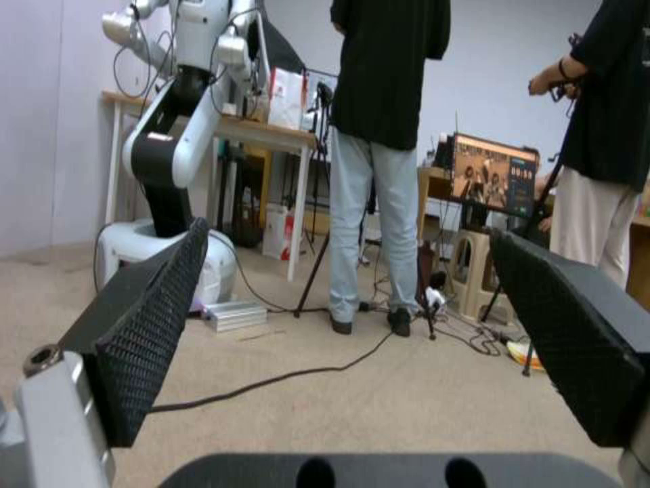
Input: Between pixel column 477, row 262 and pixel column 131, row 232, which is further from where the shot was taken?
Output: pixel column 477, row 262
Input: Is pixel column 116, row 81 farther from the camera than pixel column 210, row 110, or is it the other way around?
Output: pixel column 116, row 81
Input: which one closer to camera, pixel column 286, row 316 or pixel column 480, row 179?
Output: pixel column 286, row 316
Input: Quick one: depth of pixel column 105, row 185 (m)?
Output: 1.99 metres
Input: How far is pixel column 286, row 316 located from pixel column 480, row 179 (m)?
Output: 1.24 metres
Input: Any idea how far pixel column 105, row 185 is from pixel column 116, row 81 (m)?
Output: 0.46 metres
